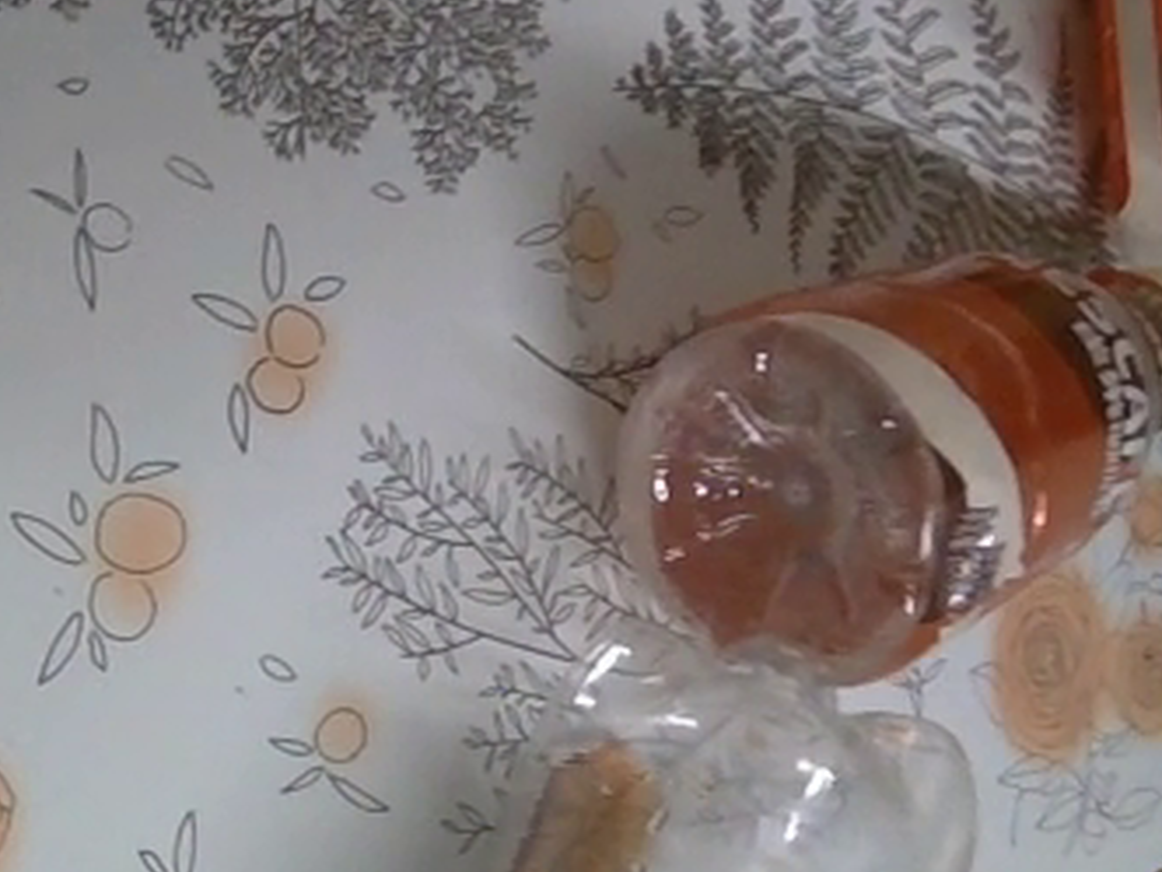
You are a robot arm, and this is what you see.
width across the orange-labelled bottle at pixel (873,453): 5.1cm.
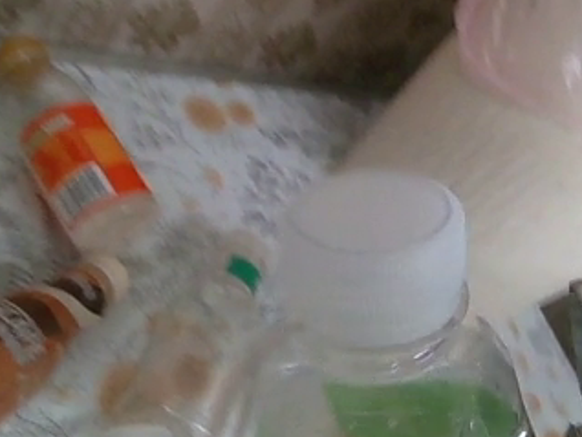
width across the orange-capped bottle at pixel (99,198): 5.6cm.
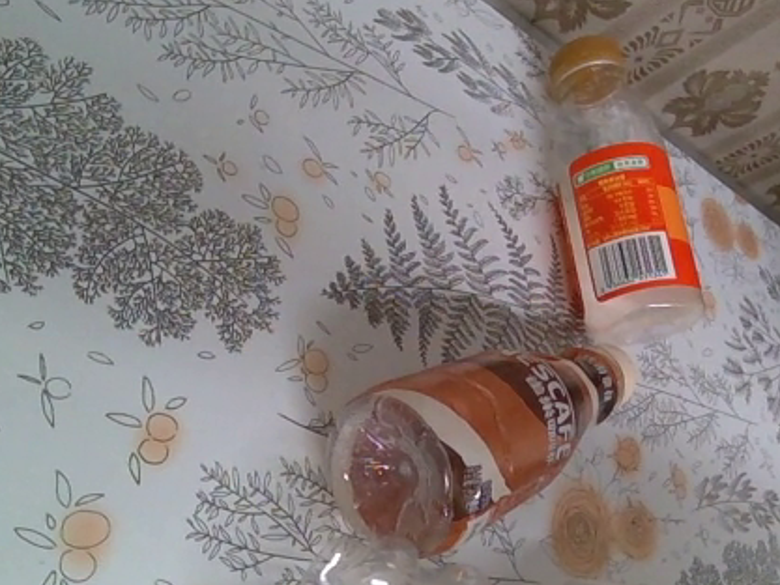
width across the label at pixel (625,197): 4.8cm.
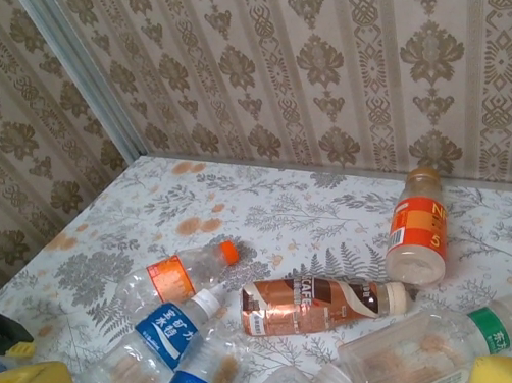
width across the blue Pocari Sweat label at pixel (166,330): 4.7cm.
